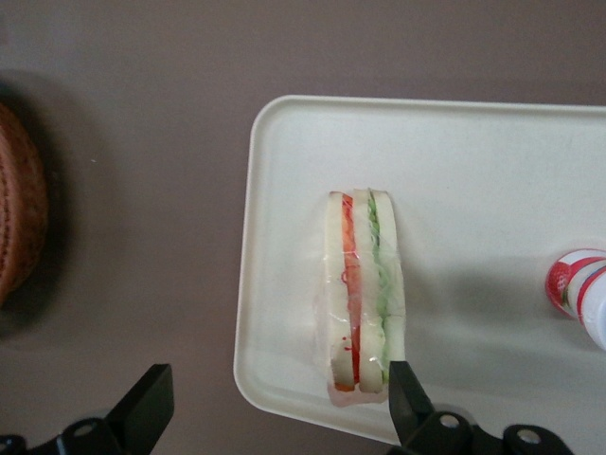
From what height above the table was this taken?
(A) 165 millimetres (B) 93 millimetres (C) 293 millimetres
C
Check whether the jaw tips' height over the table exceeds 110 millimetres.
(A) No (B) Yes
B
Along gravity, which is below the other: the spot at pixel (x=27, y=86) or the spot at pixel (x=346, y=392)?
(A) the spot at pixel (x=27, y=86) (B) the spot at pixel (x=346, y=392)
A
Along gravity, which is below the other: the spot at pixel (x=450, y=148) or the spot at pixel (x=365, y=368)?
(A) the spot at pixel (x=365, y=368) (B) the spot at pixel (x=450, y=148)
B
